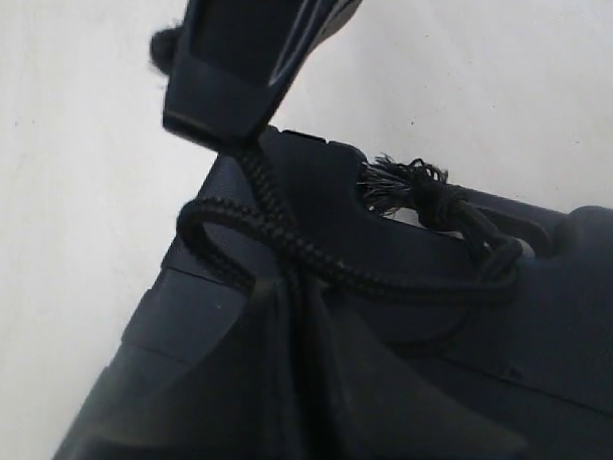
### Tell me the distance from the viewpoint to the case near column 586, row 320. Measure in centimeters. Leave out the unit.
21.9

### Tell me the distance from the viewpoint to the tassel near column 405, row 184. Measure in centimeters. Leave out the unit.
26.9

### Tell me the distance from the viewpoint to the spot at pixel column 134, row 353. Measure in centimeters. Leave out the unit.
22.3

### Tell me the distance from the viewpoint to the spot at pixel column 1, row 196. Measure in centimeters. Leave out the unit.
36.0

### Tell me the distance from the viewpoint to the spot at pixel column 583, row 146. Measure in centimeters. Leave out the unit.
33.0

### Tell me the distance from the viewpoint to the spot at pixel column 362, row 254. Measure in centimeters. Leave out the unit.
24.4

